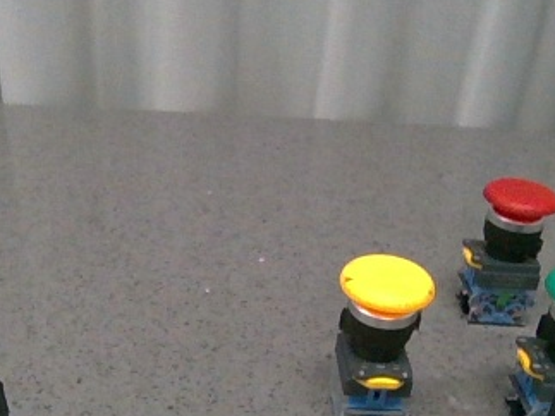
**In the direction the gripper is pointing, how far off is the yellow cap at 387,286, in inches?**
about 6.2 in

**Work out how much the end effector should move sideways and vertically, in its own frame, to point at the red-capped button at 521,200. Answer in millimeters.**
right by 154 mm / down by 84 mm

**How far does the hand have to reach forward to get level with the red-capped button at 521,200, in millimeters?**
about 238 mm

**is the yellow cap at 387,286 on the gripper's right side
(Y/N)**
Y

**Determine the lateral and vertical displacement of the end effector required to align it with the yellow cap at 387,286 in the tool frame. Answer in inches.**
right by 2.6 in / down by 3.3 in

